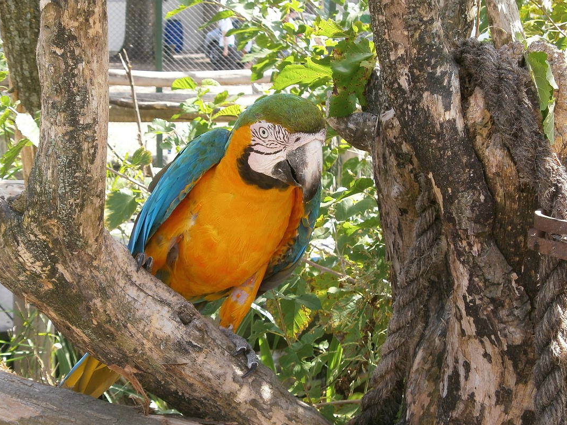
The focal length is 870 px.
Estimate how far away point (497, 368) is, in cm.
96.5
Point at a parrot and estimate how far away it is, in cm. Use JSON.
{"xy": [229, 216], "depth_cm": 114.1}
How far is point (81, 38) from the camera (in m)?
0.822
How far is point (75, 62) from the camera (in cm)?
83.1
